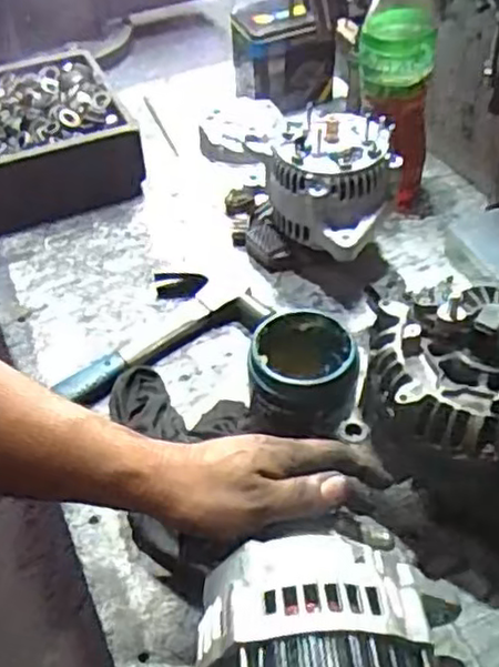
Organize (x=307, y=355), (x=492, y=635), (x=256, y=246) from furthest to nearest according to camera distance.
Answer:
(x=256, y=246) > (x=307, y=355) > (x=492, y=635)

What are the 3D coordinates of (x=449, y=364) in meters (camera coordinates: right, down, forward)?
(0.140, 0.022, 0.535)

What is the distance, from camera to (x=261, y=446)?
50.1 cm

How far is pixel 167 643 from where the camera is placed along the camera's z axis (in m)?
0.552

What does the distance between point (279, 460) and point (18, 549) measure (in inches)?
47.65

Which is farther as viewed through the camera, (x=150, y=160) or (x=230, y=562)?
(x=150, y=160)

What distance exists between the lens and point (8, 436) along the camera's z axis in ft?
1.519

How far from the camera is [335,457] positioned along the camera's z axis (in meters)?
0.509

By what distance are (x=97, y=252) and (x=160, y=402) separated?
273 millimetres

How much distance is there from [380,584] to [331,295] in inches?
17.41

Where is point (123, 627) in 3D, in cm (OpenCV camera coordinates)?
(-9.6, 22.5, 56.2)

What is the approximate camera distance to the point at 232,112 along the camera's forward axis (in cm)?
101.2

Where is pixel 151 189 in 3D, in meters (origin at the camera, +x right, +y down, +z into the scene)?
(-0.127, -0.185, 0.962)

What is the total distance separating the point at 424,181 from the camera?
3.131 ft

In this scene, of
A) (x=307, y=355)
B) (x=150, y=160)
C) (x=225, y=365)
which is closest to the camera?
(x=307, y=355)

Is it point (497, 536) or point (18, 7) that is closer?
point (497, 536)

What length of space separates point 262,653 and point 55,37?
1089 mm

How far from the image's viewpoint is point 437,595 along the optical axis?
0.493 metres

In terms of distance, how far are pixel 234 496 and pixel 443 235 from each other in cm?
50.1

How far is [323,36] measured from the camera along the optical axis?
975 mm

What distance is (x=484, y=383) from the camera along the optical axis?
20.39 inches

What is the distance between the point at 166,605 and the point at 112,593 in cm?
4.5

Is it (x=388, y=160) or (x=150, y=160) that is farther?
(x=150, y=160)
